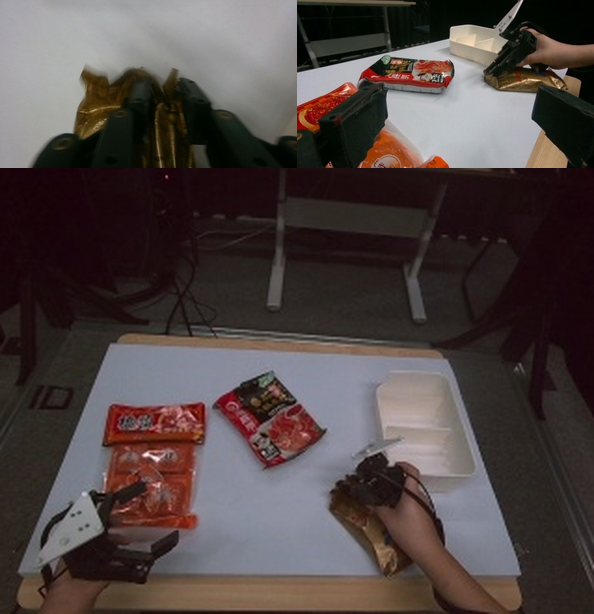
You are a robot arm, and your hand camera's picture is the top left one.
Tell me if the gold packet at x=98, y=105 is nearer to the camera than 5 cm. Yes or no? no
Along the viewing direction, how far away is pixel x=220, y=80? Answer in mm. 115 mm
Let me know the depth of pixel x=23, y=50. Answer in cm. 12.9 cm
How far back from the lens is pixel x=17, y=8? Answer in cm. 14.1 cm
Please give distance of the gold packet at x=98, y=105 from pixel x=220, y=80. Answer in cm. 8.9 cm
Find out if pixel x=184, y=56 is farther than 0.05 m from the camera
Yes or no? yes
